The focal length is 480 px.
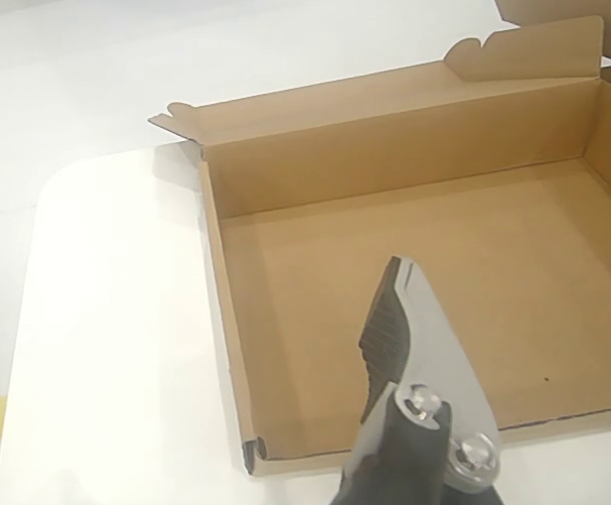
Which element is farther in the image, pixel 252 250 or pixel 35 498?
pixel 252 250

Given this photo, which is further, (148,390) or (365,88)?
(365,88)

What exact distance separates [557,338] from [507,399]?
5.8cm

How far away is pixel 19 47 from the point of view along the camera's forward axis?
193.0 centimetres

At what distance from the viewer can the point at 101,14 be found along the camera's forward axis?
207.2 centimetres

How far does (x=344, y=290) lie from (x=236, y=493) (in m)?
0.159

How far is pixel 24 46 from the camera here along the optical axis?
1941 millimetres

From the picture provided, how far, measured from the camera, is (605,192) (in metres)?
0.441

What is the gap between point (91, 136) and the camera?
1.552 metres

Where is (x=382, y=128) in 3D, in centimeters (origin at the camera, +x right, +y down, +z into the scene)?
(5.7, -9.5, 40.2)

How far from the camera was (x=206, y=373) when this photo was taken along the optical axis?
337mm

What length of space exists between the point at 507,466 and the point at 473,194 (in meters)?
0.210

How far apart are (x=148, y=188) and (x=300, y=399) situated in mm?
243

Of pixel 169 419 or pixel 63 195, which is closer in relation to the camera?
pixel 169 419

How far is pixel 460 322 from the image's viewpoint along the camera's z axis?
0.365 m

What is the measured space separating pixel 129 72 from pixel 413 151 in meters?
1.680

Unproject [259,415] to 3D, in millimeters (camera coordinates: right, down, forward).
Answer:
(-28, 104, 314)

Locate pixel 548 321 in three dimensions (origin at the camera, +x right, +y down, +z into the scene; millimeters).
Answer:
(154, 45, 369)

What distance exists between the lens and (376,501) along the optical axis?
2.92 inches

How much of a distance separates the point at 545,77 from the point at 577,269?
0.155 m

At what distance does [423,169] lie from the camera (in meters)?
0.434

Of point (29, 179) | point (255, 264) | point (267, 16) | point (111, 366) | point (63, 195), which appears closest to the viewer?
point (111, 366)

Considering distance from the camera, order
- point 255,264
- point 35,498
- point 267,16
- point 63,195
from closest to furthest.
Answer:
point 35,498
point 255,264
point 63,195
point 267,16
